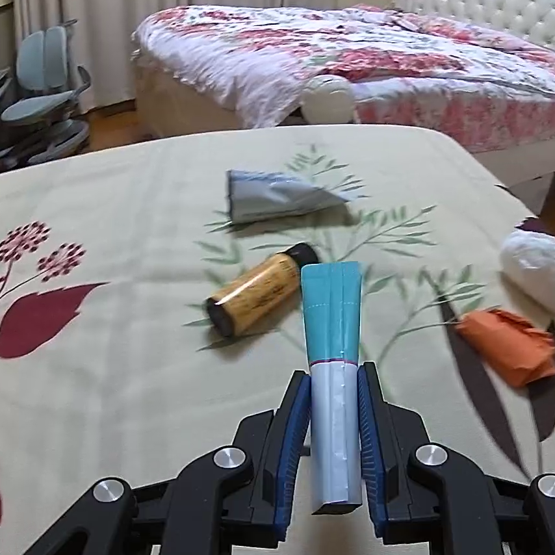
Would a student be correct in claiming the camera is closer to the grey pouch than to the tube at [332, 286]?
(A) no
(B) yes
A
Taking image rows numbered from the bottom, is the row of the tube minus the row of the grey pouch negative or positive?
(A) positive
(B) negative
B
